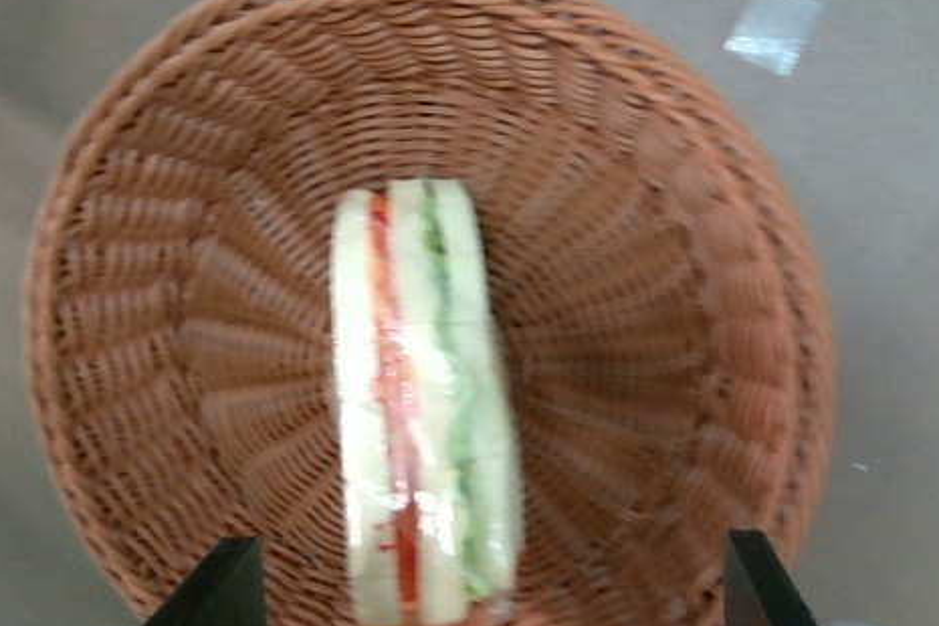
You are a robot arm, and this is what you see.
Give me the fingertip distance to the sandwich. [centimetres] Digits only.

8.2

